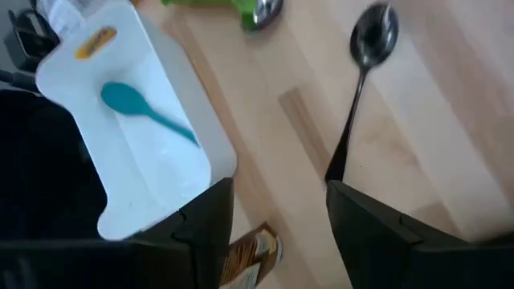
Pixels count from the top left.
Relative to the black spoon at (361, 73), is the gripper on the right or the left in this photo?
(A) right (B) left
(B)
For a robot that picked up the black spoon at (361, 73), which way would it carry it to reach the orange packet at (250, 256), left or right in the frame?
(A) right (B) left
(B)
in the photo, does the black spoon at (361, 73) have to go down or up to get to the orange packet at (250, 256)?
(A) down (B) up
(A)
